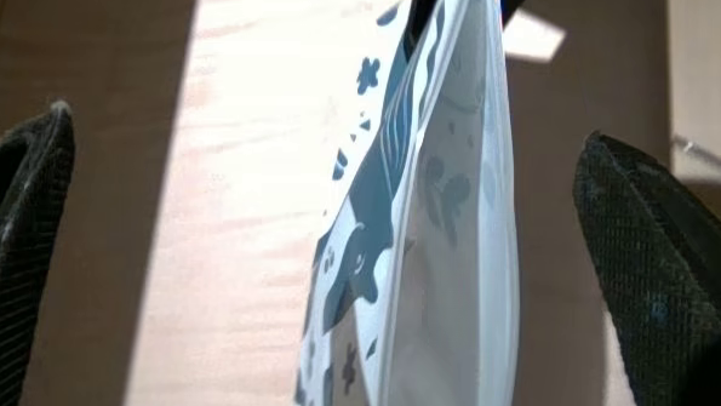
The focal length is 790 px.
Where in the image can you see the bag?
[442, 333]

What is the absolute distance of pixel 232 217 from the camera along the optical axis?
346mm

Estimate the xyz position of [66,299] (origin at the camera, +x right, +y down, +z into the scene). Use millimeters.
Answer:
(-143, 47, 368)

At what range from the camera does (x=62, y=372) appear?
35.6 centimetres

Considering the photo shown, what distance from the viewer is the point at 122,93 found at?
392 millimetres

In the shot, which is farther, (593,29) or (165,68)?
(165,68)

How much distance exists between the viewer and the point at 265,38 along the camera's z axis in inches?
14.47

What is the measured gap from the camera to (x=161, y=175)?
1.206ft

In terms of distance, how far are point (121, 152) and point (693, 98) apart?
34.51 inches

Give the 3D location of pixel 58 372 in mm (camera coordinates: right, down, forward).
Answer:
(-142, 80, 357)

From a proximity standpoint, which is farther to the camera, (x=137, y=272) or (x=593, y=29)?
(x=137, y=272)

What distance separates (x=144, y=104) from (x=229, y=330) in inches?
5.04

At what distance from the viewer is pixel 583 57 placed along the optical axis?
310 mm

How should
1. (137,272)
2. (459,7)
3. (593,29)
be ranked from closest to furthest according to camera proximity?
(459,7), (593,29), (137,272)

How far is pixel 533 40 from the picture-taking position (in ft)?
1.04

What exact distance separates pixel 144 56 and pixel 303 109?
10.3 cm

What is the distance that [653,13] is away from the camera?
0.32 meters

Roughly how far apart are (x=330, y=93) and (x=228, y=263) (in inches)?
3.40
